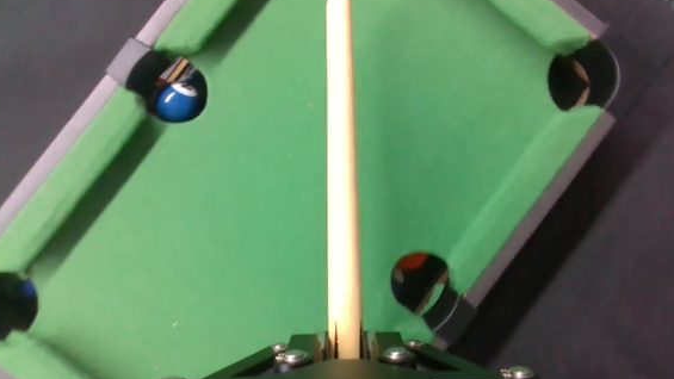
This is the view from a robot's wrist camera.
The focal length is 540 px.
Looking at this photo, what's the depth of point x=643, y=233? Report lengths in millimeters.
368 mm
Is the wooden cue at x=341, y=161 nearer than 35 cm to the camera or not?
yes
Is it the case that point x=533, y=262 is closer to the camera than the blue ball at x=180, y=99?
no
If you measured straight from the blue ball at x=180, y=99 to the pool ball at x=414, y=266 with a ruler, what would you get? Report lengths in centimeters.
17.1 cm
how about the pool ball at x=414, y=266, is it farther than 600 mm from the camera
no
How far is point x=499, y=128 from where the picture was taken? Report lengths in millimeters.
307 mm
